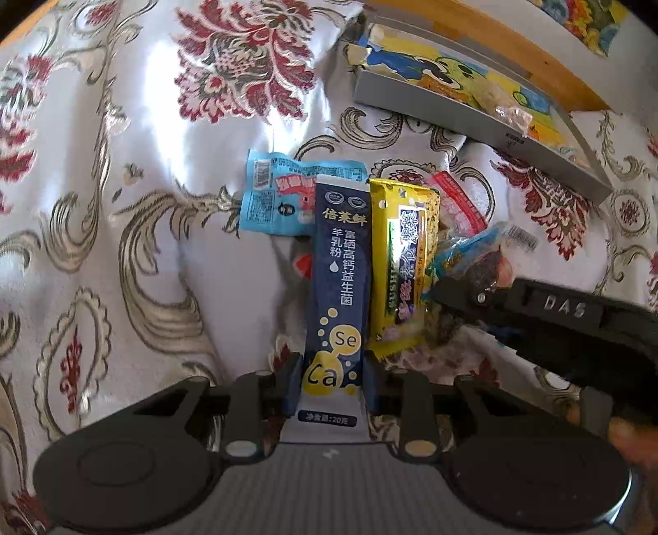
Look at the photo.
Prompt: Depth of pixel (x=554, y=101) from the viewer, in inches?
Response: Approximately 14.2 in.

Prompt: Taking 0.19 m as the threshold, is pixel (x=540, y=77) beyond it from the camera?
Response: yes

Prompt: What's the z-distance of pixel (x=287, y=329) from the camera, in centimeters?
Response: It's roughly 17.0 cm from the lens.

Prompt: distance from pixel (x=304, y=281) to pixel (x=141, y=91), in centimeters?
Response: Somewhere around 17.2 cm.

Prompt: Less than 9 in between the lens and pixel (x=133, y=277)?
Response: yes

